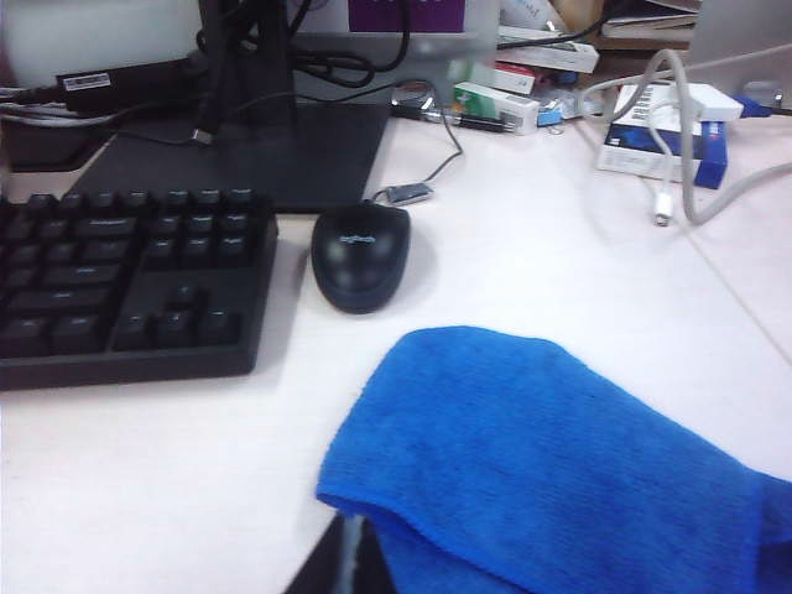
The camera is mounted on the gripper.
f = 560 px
[INFO] the black mouse from gripper fingertips: 23.3 cm
[INFO] fingertip plane to the rag: 9.8 cm
[INFO] left or right the rag: right
